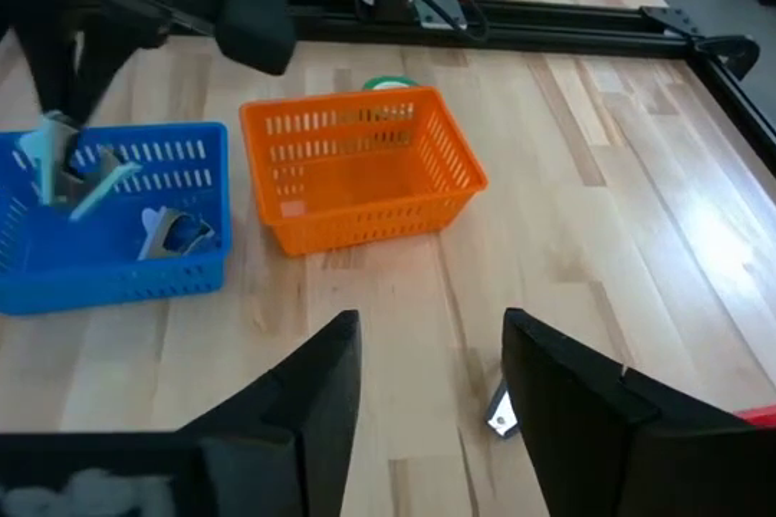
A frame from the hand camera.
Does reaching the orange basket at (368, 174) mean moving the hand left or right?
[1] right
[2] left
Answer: 2
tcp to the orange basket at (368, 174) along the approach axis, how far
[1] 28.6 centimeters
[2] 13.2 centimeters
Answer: 1
